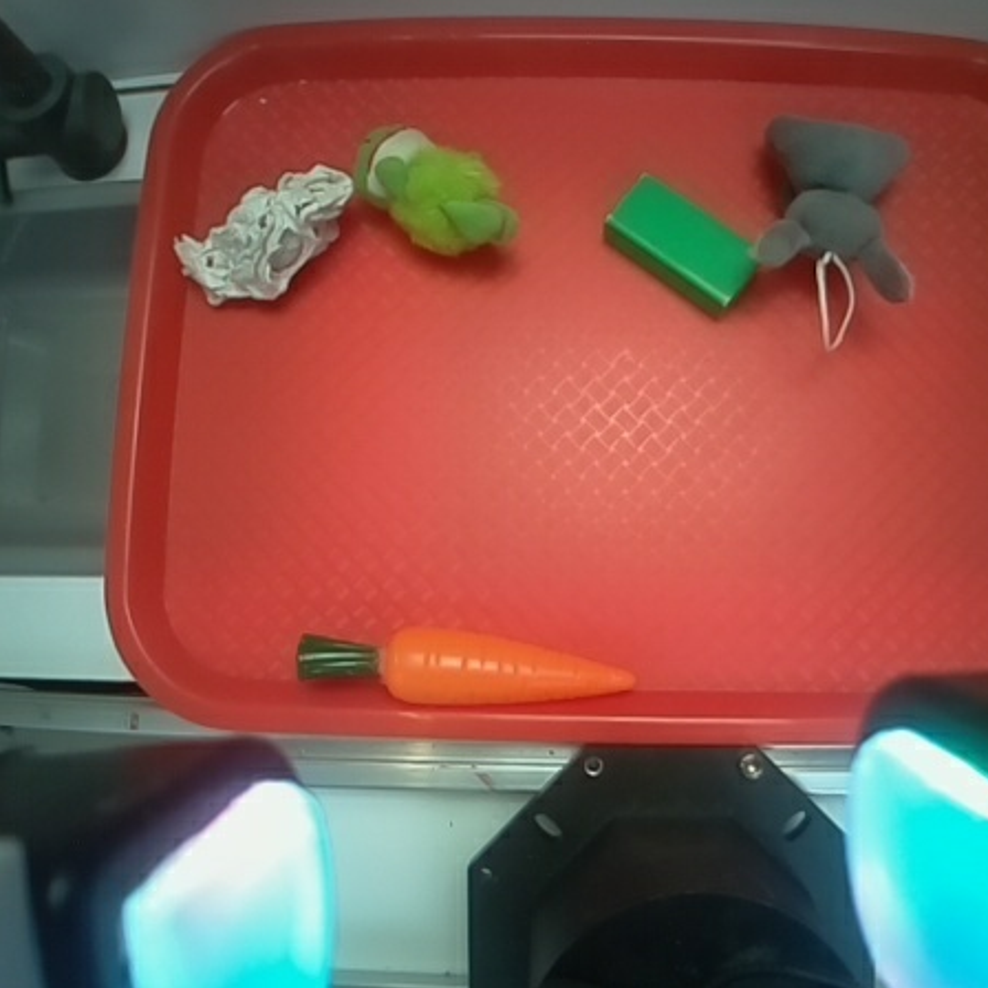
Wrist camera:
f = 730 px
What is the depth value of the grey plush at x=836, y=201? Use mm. 276 millimetres
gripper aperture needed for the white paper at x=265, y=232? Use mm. 34 millimetres
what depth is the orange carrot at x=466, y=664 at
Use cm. 27.1 centimetres
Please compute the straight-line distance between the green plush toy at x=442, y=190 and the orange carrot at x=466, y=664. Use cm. 17.7 centimetres
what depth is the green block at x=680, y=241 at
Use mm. 292 millimetres
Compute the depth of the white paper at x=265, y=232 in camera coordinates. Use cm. 26.4 centimetres
